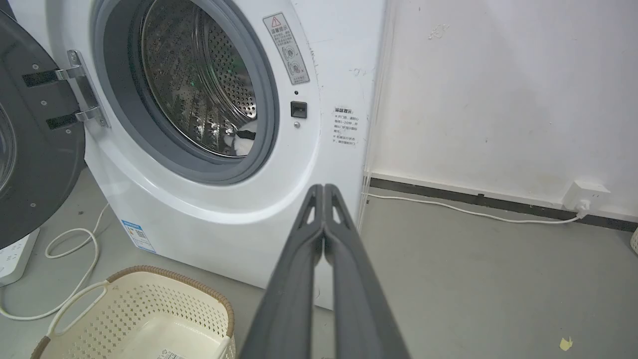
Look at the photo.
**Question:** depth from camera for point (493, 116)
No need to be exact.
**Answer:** Measured from the camera, point (493, 116) is 0.70 meters away.

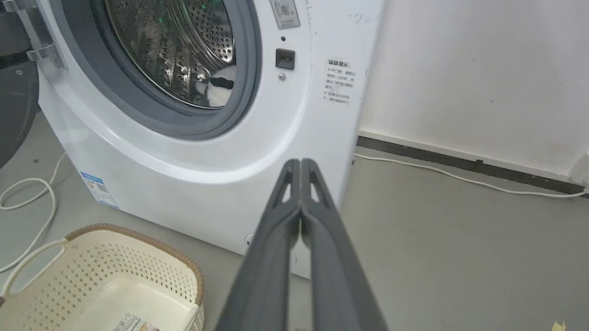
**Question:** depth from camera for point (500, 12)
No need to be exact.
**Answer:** Measured from the camera, point (500, 12) is 0.59 meters away.

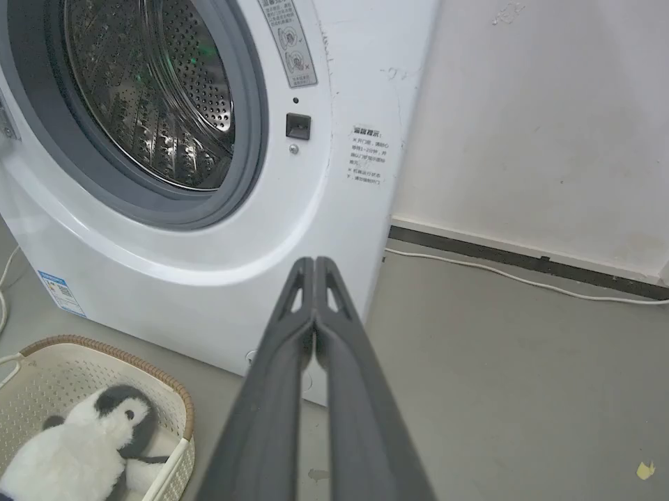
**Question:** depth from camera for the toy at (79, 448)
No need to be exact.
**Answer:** Measured from the camera, the toy at (79, 448) is 0.39 meters away.

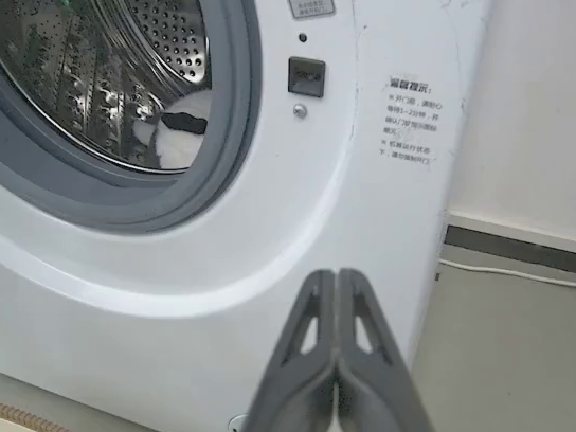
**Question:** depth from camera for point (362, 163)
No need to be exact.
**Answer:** Measured from the camera, point (362, 163) is 0.31 meters away.

